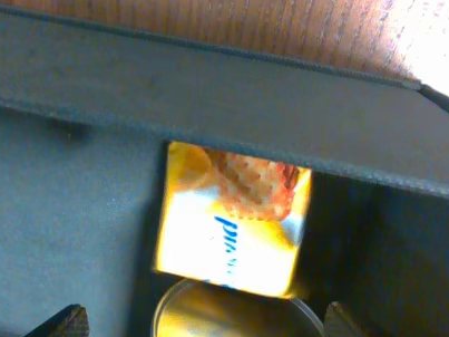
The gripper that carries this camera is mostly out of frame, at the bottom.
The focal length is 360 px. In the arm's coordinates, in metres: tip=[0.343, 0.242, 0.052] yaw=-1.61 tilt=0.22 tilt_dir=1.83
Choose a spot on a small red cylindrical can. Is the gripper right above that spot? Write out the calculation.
Small red cylindrical can: pixel (227, 334)
Spot straight below the gripper: (220, 260)
Error right in the image ≈ 0.005 m
Error up in the image ≈ -0.024 m
Image right, in the arm's axes = (cos(yaw), sin(yaw)) = (cos(-1.61), sin(-1.61)) = (-0.039, -0.999)
Image up, in the arm's axes = (-sin(yaw), cos(yaw)) = (0.999, -0.039)
Move = error right × image right + error up × image up = 0.005 × (-0.039, -0.999) + (-0.024) × (0.999, -0.039) = (-0.024, -0.004) m
Target = tip + move = (0.343, 0.242) + (-0.024, -0.004) = (0.319, 0.238) m
Distance to move = √((-0.024)² + (-0.004)²) = 0.024 m
Lined up (within 0.02 m)? 0.024 ≥ 0.02, so no
